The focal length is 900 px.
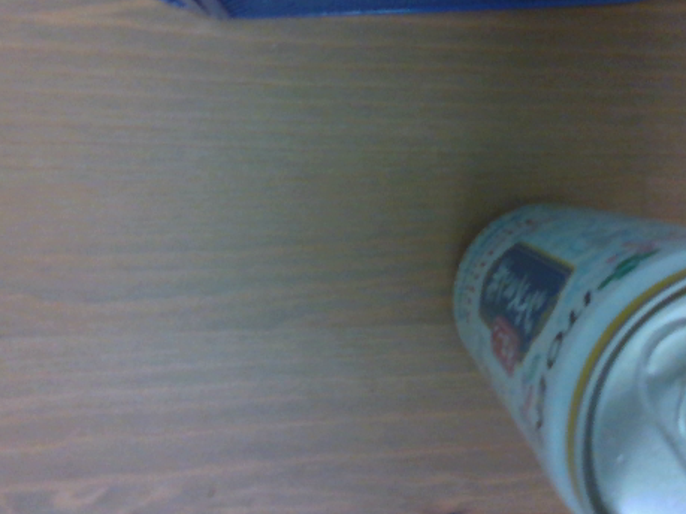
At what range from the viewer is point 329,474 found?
291 millimetres

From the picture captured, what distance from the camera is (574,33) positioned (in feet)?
0.91

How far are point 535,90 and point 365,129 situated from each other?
0.05 meters

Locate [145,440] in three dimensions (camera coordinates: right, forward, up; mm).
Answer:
(-61, 288, -57)

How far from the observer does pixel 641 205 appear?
0.28 m

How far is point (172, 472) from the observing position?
11.41 inches

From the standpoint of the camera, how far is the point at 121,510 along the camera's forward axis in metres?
0.29

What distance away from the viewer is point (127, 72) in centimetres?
27.5

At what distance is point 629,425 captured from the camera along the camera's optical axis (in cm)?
14.5

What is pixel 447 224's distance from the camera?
0.927 feet

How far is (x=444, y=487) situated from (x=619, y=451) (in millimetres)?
153

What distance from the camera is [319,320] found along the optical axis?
28.5 cm

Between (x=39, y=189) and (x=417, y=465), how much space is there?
145mm

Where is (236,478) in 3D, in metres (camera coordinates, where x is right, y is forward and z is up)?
(-0.033, 0.290, -0.069)

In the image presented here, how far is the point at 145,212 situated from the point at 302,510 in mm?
106

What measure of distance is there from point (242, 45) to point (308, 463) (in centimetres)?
13.2

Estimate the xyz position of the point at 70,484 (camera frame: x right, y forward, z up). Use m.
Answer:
(-0.084, 0.289, -0.070)

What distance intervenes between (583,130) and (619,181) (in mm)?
20
